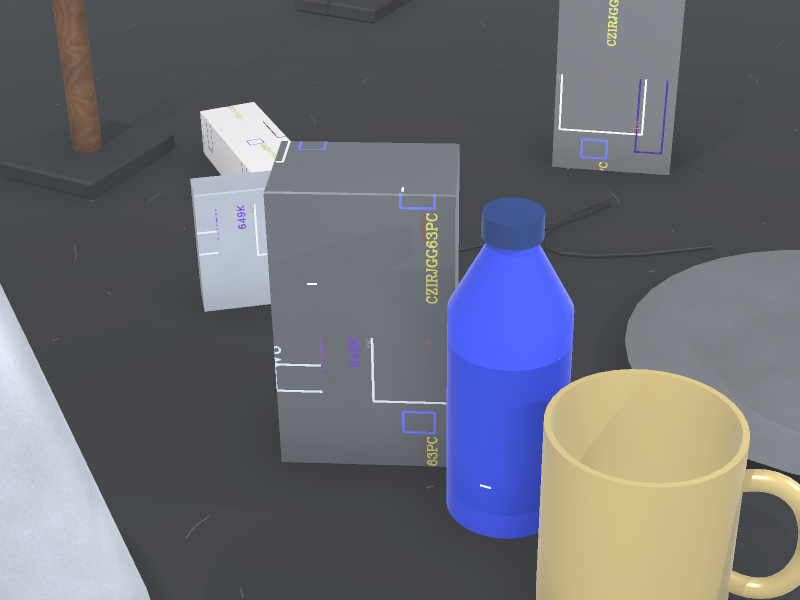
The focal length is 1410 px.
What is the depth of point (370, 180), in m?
0.712
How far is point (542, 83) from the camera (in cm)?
127.1
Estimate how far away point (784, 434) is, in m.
0.791
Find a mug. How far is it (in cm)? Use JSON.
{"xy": [648, 521], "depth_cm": 60.5}
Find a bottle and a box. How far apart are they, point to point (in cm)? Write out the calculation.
Bottle: pixel (504, 372), depth ≈ 67.7 cm
Box: pixel (362, 298), depth ≈ 73.0 cm
Difference across the image ≈ 7.8 cm
Depth difference = 73.0 - 67.7 = 5.3 cm
Total distance = √(difference across the image² + depth difference²) = √(7.8² + 5.3²) = 9.4 cm
